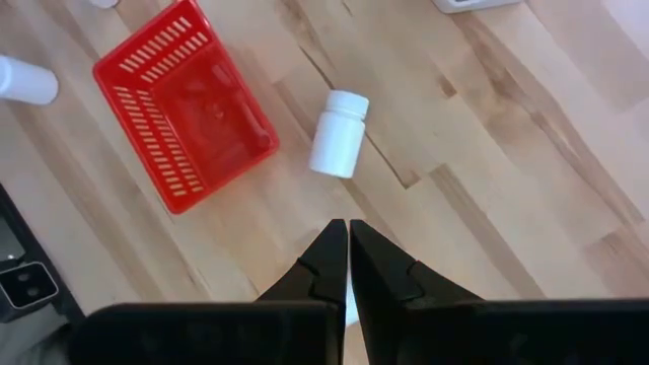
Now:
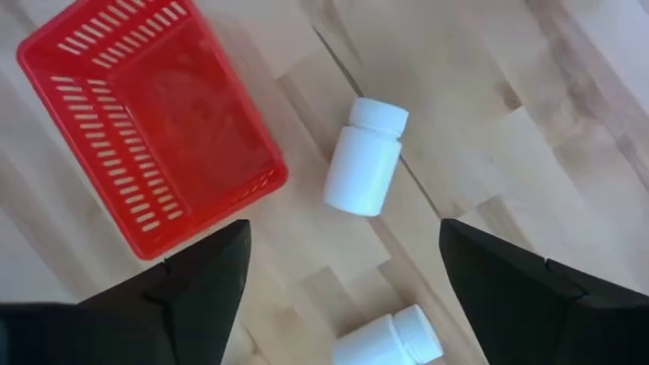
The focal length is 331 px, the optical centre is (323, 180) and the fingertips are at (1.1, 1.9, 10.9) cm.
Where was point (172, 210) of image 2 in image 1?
[195, 184]
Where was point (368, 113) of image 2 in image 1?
[337, 99]
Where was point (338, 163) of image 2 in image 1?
[318, 139]
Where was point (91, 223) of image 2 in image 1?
[132, 201]
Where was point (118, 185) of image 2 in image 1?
[157, 162]
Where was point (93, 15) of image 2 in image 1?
[144, 43]
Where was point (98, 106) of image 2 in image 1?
[144, 109]
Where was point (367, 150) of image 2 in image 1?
[337, 126]
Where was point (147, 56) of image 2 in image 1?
[178, 72]
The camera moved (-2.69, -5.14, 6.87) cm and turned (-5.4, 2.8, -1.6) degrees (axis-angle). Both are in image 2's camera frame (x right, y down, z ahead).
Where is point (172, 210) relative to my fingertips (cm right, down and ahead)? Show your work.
Same point in image 1: (195, 184)
Lens distortion: small
With the camera's turn undone = (195, 184) rotated by (5.4, -2.8, 1.6) degrees = (176, 149)
Shift in y = 149 - 210 = -61 px
Pixels from centre = 149 - 180 = -31 px
Depth = (focal length × move down - pixels from centre × move ahead) / shift = (331 × (-5.14) - (-31) × 6.87) / (-61) = (-1701.34 - (-212.97)) / (-61) = -1488.37 / (-61) = 24.4 cm
Right of the camera = (x - centre x) × depth / focal length = (172 - 323) × 24.4 / 331 = -11.1 cm
Down from the camera = (y - centre y) × depth / focal length = (210 - 180) × 24.4 / 331 = 2.2 cm
From the fingertips = (right, down, depth) - fingertips = (-11.1, 2.2, 24.4) - (1.1, 1.9, 10.9) = (-12.2, 0.3, 13.5) cm
Would the fingertips close on that exact spot? no
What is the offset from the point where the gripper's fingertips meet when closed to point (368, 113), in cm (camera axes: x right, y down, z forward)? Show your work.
Same point in image 1: (337, 99)
Lens distortion: small
With the camera's turn undone = (337, 99) rotated by (5.4, -2.8, 1.6) degrees = (324, 65)
Shift in y = 65 - 113 = -48 px
Pixels from centre = 65 - 180 = -115 px
Depth = (focal length × move down - pixels from centre × move ahead) / shift = (331 × (-5.14) - (-115) × 6.87) / (-48) = (-1701.34 - (-790.05)) / (-48) = -911.29 / (-48) = 19.0 cm
Right of the camera = (x - centre x) × depth / focal length = (368 - 323) × 19.0 / 331 = 2.6 cm
Down from the camera = (y - centre y) × depth / focal length = (113 - 180) × 19.0 / 331 = -3.8 cm
From the fingertips = (right, down, depth) - fingertips = (2.6, -3.8, 19.0) - (1.1, 1.9, 10.9) = (1.5, -5.7, 8.1) cm
Would the fingertips close on that exact spot? no
